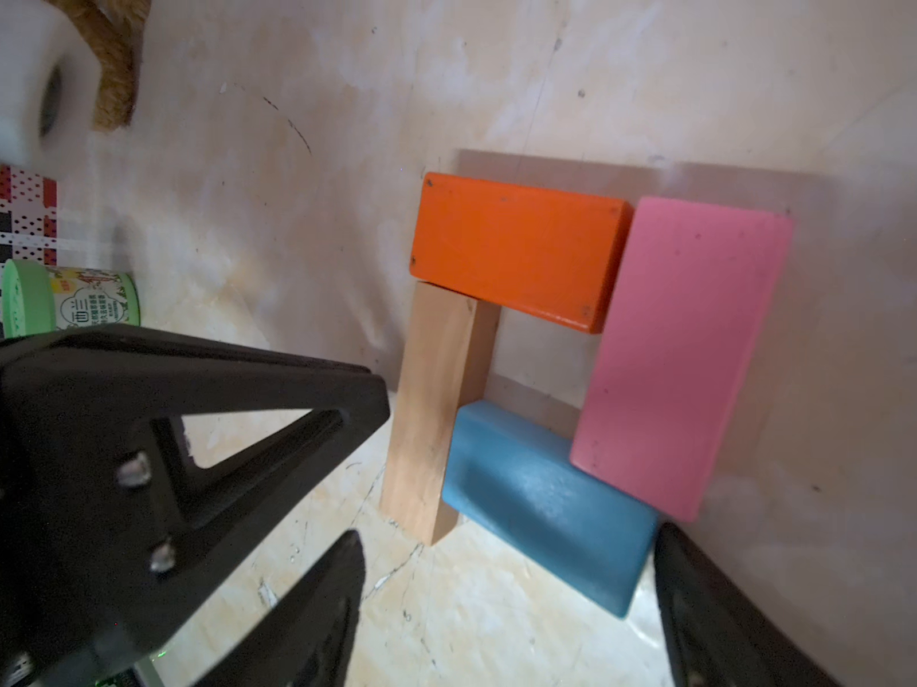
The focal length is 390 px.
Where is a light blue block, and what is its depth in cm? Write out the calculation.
Position in the image: (557, 513)
Edges: (453, 435), (644, 562)
Size in the image = √((644 - 453)² + (562 - 435)²) = 229 px
Real size ≈ 5.7 cm
Distance from the camera = focal length · real size / size in the image = 390 · 5.7 / 229 = 9.7 cm
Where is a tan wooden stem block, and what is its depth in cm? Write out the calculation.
Position in the image: (454, 323)
Edges: (413, 536), (459, 293)
Size in the image = √((459 - 413)² + (536 - 293)²) = 247 px
Real size ≈ 7.4 cm
Distance from the camera = focal length · real size / size in the image = 390 · 7.4 / 247 = 11.7 cm
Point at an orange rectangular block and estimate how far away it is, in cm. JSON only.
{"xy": [523, 247], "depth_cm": 9.7}
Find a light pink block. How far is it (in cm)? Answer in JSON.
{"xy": [702, 259], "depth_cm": 7.7}
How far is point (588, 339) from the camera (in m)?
0.10
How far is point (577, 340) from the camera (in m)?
0.11
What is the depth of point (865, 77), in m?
0.07
